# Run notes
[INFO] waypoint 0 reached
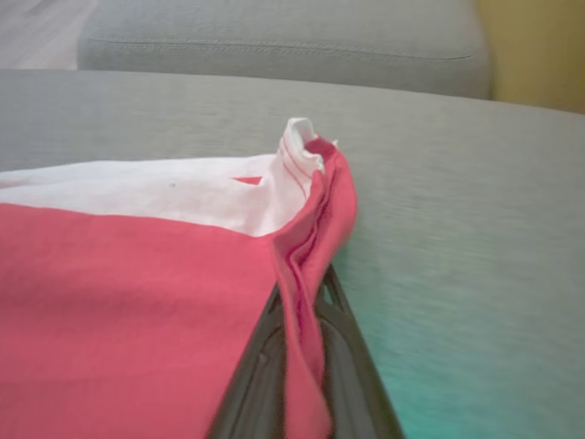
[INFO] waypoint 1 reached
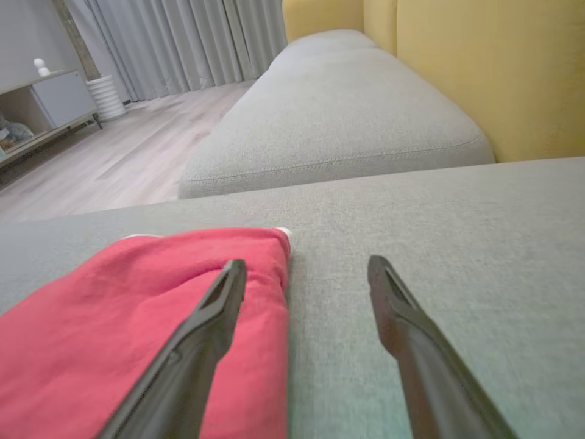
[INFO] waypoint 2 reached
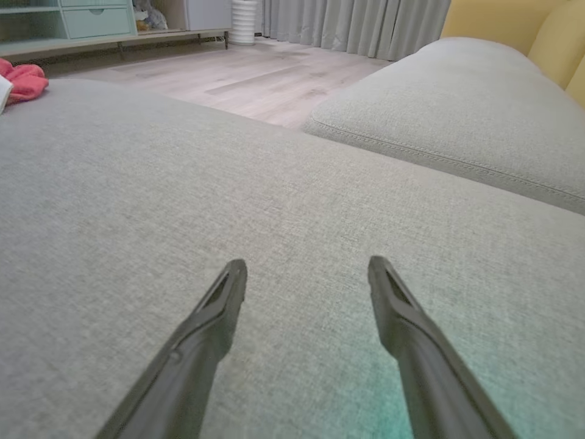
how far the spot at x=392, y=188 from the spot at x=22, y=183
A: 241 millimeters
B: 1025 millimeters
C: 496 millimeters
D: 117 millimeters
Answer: A
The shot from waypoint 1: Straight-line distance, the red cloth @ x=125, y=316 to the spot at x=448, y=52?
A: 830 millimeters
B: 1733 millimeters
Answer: A
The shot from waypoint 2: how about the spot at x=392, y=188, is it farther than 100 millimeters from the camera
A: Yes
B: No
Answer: A
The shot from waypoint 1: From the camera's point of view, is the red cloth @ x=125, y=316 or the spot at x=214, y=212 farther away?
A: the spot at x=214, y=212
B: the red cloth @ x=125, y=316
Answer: A
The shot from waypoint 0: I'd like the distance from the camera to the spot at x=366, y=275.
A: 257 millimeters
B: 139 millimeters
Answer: B
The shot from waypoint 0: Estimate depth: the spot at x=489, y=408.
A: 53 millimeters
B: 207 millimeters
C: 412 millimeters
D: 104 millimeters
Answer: D
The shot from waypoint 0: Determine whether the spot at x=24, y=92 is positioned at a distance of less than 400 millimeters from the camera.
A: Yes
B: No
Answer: A
